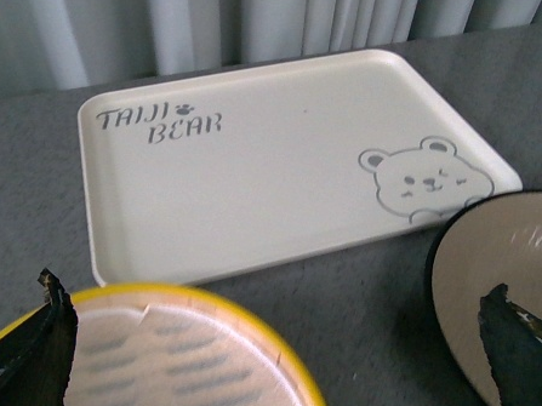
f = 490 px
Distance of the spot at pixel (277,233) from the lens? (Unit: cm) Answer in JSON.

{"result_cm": 42.3}

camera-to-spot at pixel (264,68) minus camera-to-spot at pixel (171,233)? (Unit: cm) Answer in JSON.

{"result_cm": 19.6}

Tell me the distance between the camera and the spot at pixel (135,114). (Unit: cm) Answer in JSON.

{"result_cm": 55.1}

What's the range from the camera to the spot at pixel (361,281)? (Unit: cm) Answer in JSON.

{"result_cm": 39.1}

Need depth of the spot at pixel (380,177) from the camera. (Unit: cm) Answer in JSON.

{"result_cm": 48.4}

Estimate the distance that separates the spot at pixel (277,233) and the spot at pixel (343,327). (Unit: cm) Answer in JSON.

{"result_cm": 10.3}

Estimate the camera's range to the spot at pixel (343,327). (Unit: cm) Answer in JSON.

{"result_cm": 36.1}

